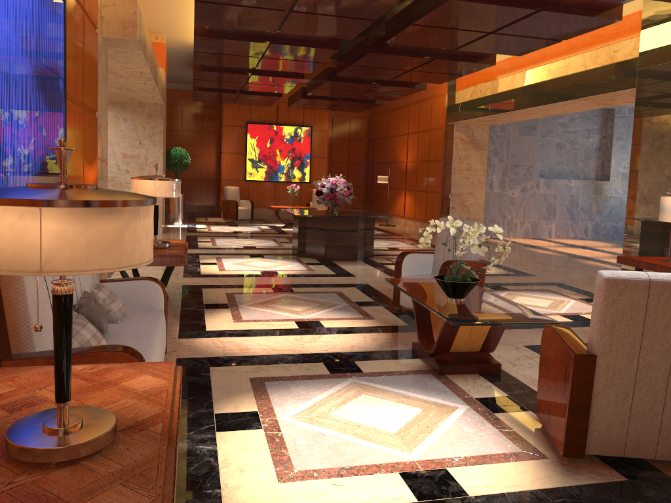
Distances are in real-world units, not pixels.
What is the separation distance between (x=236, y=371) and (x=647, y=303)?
2.55 m

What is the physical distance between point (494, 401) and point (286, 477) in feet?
5.15

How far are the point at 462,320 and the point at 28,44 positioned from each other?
2911mm

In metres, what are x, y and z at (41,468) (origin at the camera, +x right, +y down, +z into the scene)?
(-0.72, 0.59, 1.42)

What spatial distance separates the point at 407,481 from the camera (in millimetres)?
2600

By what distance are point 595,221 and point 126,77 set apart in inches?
471

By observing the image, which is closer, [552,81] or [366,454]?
[366,454]

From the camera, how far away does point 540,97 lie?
1023cm

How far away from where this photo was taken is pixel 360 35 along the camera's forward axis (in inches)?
451

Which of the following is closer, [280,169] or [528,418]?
[528,418]

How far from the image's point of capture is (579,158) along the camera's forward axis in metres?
15.1

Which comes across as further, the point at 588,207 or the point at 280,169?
the point at 280,169

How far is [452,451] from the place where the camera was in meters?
2.90

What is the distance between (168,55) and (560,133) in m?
10.1

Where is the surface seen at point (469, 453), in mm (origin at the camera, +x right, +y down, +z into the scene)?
(666, 1121, 2887)

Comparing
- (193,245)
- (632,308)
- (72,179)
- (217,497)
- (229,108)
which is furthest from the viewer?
(229,108)

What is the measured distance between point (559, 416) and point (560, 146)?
525 inches

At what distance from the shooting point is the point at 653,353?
8.75ft

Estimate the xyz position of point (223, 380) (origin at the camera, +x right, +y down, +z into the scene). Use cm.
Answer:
(-73, 99, 378)

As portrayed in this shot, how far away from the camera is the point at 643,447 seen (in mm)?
2771

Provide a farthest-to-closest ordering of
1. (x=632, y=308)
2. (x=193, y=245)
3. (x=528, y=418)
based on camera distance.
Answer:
(x=193, y=245) → (x=528, y=418) → (x=632, y=308)

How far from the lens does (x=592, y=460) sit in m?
2.86

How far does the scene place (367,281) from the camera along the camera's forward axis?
763 cm
